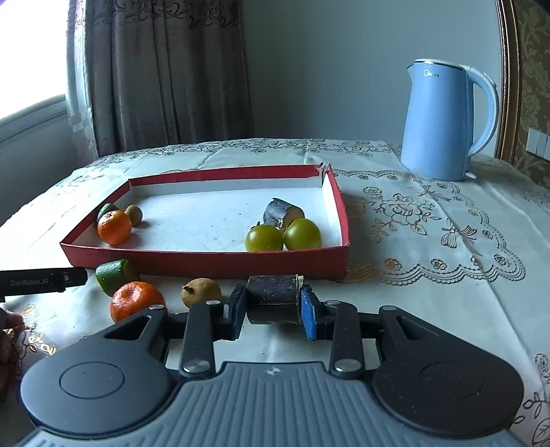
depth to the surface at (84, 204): 383 millimetres
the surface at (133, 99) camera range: 747 millimetres
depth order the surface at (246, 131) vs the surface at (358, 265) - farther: The surface at (246, 131)
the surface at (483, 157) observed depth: 546 millimetres
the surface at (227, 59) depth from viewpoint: 1099 millimetres
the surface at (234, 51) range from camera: 1106 millimetres
